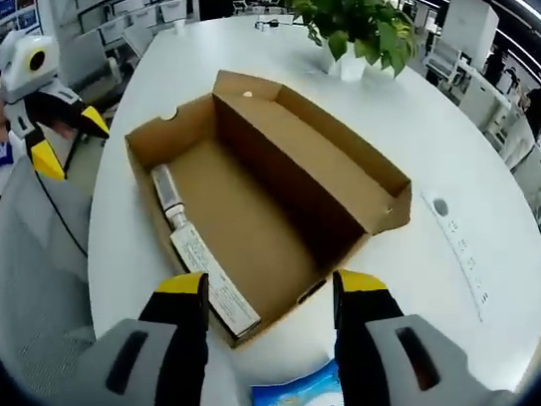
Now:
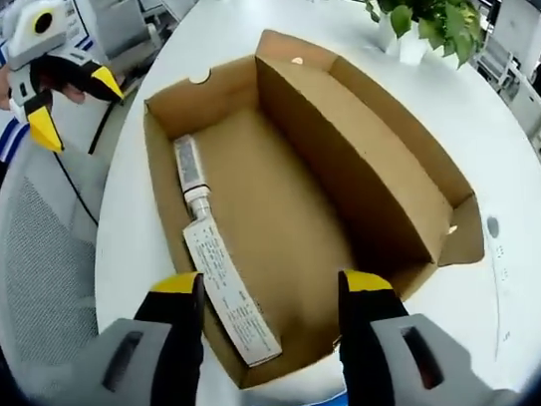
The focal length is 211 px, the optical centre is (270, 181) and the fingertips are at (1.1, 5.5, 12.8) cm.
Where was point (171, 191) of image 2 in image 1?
[155, 209]
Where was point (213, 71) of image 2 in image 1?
[180, 109]
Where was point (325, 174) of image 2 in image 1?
[277, 185]
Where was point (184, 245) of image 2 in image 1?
[173, 247]
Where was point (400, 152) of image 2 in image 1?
[342, 162]
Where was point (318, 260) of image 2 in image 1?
[277, 248]
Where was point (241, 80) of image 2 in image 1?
[202, 115]
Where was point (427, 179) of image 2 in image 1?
[367, 179]
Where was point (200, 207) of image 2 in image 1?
[180, 221]
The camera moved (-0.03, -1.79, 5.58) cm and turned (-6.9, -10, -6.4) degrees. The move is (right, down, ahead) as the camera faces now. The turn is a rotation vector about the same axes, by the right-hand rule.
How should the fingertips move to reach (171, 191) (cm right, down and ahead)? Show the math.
Same point in image 1: (155, 209)
Lens distortion: too large to triangulate
Depth by eye ≈ 18.7 cm
Right of the camera ≈ -9.4 cm
Down from the camera ≈ 0.9 cm
From the fingertips = (right, down, depth) - fingertips = (-9.4, 0.9, 18.7) - (1.1, 5.5, 12.8) = (-10.5, -4.6, 5.9) cm
Between the fingers? no
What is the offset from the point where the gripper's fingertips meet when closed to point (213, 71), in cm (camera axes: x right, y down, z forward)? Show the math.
Same point in image 1: (180, 109)
Lens distortion: too large to triangulate
Depth by eye ≈ 22.3 cm
Right of the camera ≈ -6.8 cm
Down from the camera ≈ -13.3 cm
From the fingertips = (right, down, depth) - fingertips = (-6.8, -13.3, 22.3) - (1.1, 5.5, 12.8) = (-7.9, -18.8, 9.5) cm
Between the fingers? no
